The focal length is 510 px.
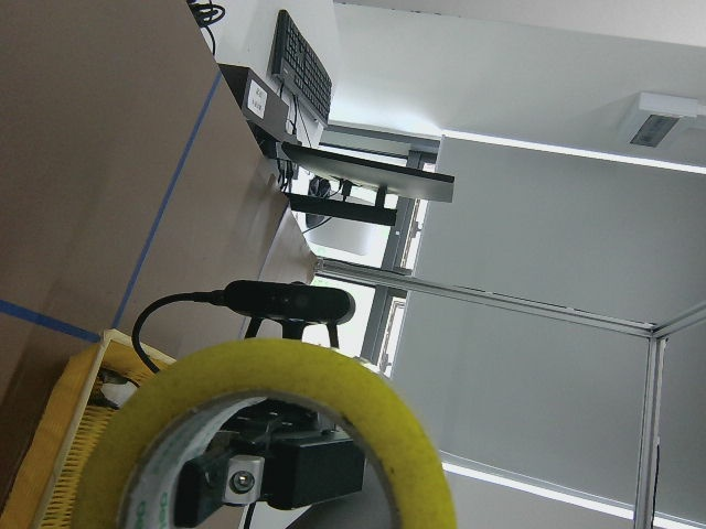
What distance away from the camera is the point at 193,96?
2.191ft

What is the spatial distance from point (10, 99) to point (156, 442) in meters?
0.367

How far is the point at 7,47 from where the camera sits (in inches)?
15.53

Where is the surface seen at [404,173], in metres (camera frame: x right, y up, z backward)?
(0.092, 0.168, -0.920)

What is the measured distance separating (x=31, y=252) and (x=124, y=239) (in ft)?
0.430

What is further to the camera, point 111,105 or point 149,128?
point 149,128

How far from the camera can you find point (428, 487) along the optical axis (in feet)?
0.541

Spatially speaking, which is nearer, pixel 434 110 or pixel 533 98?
pixel 533 98

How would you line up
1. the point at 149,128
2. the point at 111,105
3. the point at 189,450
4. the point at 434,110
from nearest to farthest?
1. the point at 189,450
2. the point at 111,105
3. the point at 149,128
4. the point at 434,110

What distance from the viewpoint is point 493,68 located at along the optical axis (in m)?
2.296

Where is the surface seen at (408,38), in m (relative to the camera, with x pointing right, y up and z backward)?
(0.241, 0.994, -2.221)

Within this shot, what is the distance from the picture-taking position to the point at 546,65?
7.187 feet

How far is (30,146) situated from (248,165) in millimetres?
463

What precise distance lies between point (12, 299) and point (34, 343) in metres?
0.057

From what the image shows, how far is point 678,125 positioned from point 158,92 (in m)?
2.475

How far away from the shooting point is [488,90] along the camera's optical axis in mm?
2465

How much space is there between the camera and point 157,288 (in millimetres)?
677

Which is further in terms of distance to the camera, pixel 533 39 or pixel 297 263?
pixel 533 39

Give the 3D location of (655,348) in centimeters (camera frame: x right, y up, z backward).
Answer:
(81.4, -22.1, -137.3)

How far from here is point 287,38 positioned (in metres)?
1.157

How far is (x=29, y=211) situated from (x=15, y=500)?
26.6 centimetres

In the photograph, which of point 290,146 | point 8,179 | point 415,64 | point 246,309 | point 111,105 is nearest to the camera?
point 246,309

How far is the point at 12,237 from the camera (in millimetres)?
436
